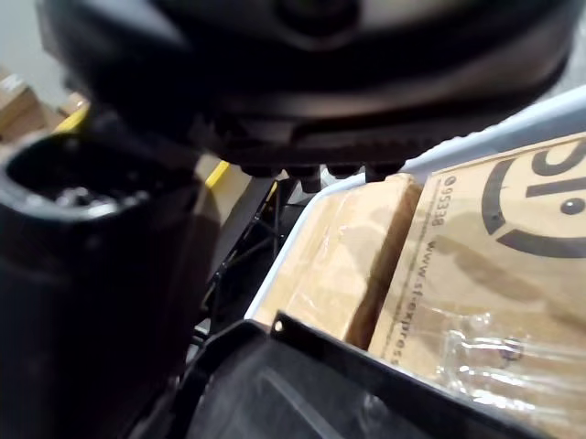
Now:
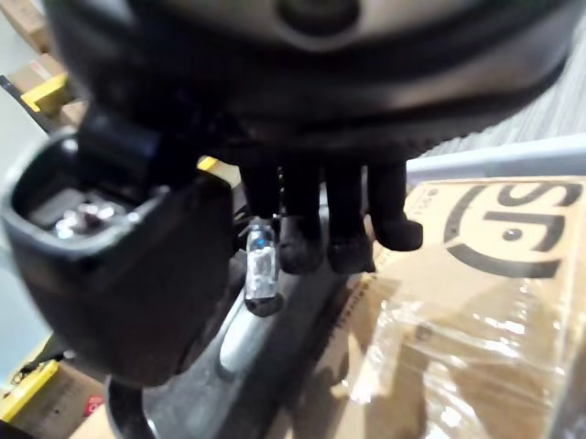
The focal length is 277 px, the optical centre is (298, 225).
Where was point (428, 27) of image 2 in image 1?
on the gripper
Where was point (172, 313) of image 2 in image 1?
on the gripper
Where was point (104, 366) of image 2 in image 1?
on the gripper
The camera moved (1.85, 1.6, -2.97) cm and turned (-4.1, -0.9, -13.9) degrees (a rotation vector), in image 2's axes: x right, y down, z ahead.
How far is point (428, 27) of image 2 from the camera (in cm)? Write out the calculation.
In image 1: it moves with the camera, so can't triangulate
Depth by eye ≈ 4.3 cm
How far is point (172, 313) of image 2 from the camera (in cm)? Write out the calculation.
In image 1: it moves with the camera, so can't triangulate
Depth by eye ≈ 6.6 cm
